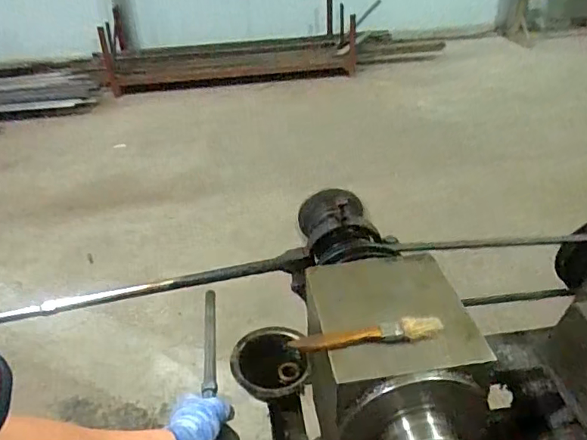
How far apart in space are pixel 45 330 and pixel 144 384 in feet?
1.671

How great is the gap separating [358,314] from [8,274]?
2163mm

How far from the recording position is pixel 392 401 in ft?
1.555

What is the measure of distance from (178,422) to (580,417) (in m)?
0.463

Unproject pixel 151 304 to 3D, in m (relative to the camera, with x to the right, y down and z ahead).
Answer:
(-0.577, 0.343, 2.062)

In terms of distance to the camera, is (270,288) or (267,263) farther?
(270,288)

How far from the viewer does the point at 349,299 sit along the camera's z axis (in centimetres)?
59.4

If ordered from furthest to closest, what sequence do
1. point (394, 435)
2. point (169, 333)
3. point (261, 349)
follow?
point (169, 333), point (261, 349), point (394, 435)

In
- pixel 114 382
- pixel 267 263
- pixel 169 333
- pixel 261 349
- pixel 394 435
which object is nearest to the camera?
pixel 394 435

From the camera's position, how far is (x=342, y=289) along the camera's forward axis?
597 millimetres

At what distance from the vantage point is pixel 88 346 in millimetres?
1984

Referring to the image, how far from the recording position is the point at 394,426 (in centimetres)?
47.4

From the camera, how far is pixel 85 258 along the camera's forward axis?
7.895ft

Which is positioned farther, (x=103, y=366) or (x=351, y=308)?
(x=103, y=366)

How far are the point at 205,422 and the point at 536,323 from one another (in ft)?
1.695

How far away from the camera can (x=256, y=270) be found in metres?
0.746

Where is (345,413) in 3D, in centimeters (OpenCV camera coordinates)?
(4.9, 18.1, 47.5)

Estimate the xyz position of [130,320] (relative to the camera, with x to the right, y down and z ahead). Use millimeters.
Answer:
(-661, 410, 2058)

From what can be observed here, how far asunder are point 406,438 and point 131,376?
159.2 cm

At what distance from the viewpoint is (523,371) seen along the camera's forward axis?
0.699 meters

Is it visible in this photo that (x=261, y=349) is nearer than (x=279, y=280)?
Yes

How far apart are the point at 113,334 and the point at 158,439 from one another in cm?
165.3

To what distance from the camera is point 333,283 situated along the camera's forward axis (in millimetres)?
597
